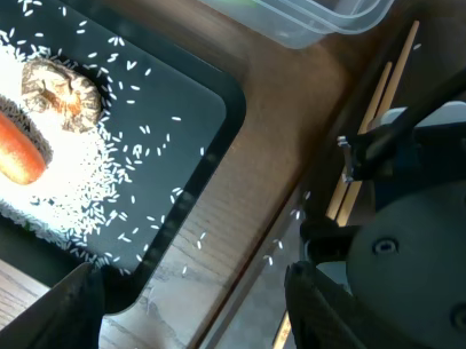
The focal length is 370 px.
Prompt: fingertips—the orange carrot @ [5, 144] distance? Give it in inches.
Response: About 8.5 in.

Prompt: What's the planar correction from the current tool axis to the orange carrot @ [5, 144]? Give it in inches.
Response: 5.2 in to the left and 1.5 in down.

